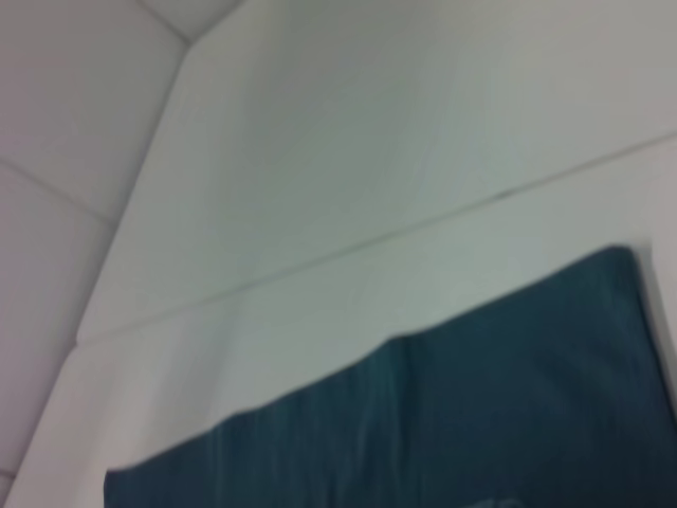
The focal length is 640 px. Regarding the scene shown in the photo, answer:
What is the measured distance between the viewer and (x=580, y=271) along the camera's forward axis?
1.187 feet

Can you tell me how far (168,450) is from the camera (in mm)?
584

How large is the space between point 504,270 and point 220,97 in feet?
2.196

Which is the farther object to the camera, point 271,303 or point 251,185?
point 251,185

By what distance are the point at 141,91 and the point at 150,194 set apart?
0.848ft

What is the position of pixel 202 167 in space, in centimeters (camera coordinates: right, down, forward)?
(-19.3, -12.1, 87.3)

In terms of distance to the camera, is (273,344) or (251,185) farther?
(251,185)

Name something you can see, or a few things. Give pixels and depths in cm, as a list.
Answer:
- shirt [455, 424]: 37.2 cm

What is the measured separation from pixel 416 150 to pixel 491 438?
26.6 cm

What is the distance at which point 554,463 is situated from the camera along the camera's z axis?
1.042ft

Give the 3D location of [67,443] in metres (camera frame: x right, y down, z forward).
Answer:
(-0.327, 0.221, 0.765)

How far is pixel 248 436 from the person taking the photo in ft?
1.640

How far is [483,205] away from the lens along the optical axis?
17.61 inches

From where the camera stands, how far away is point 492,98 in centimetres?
49.8

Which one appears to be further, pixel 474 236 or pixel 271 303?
pixel 271 303

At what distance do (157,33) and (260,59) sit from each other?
37.3 cm

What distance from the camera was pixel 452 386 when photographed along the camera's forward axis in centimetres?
38.7

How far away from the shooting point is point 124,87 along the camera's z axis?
3.656ft
